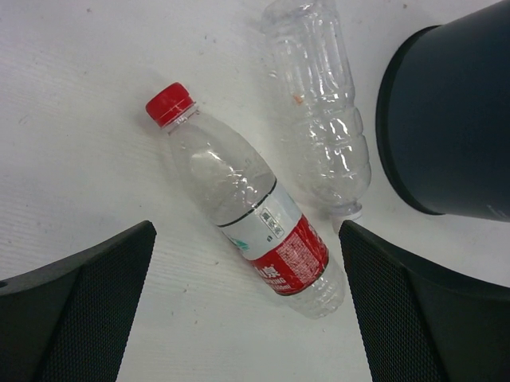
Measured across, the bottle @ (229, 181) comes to 58 mm.
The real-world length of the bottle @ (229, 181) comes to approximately 221 mm.
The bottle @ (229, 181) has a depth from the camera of 223 mm.
